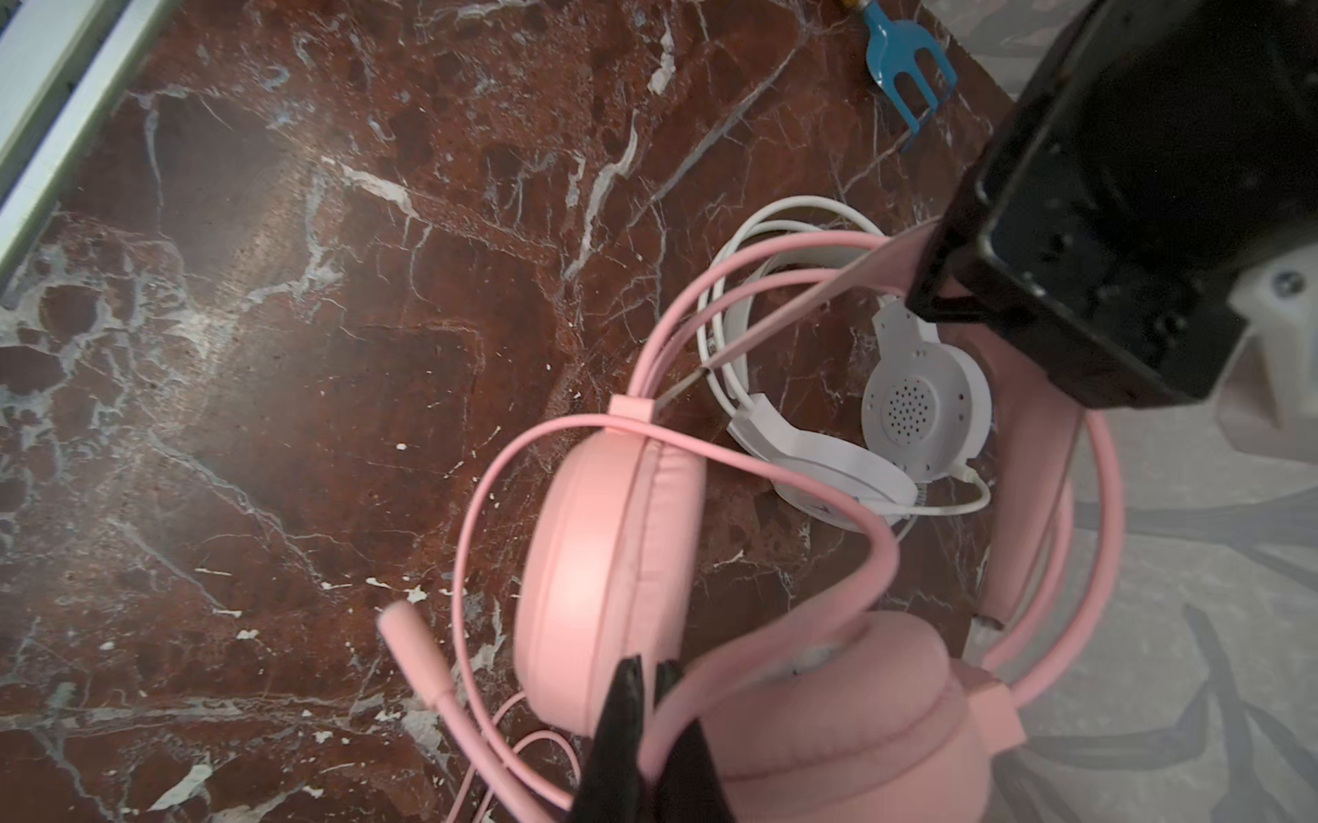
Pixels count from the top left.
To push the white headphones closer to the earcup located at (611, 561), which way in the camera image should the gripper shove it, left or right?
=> left
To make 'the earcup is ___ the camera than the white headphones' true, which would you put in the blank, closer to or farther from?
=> closer to
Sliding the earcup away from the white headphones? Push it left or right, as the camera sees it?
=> left
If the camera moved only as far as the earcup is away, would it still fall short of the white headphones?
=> yes
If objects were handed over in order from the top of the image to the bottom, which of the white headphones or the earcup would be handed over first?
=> the white headphones
